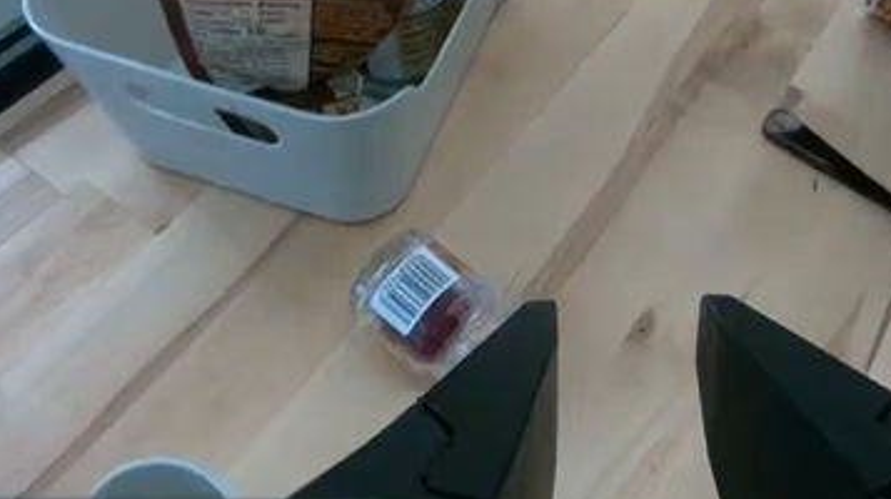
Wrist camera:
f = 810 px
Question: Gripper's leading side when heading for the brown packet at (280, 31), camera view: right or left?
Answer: left

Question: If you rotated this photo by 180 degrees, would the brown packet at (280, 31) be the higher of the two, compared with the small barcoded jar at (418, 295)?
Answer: no

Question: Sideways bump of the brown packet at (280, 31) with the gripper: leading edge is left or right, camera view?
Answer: left

